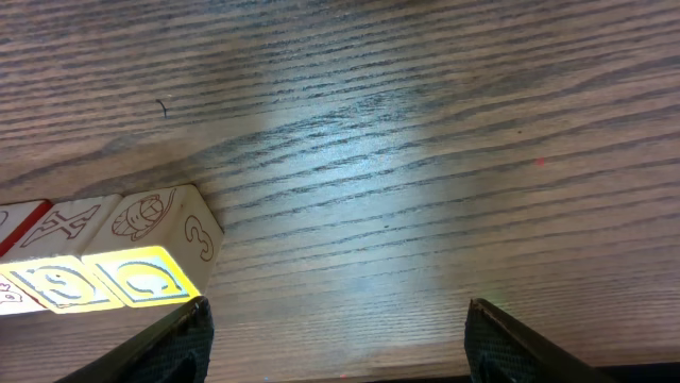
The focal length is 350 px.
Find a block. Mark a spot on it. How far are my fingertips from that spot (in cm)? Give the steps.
Where the fingertips would meet: at (336, 316), depth ≈ 9.5 cm
Block: at (152, 251), depth ≈ 10.7 cm
Forward = object depth − fingertip depth = 10.7 − 9.5 = 1.2 cm
Right of the fingertips ≈ -5.7 cm
Down from the fingertips ≈ -1.6 cm
Straight-line distance = √(forward² + right² + down²) = √(1.2² + (-5.7)² + (-1.6)²) = 6.0 cm
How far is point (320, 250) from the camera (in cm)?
15.1
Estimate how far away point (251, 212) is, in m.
0.14
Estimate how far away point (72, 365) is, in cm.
22.3
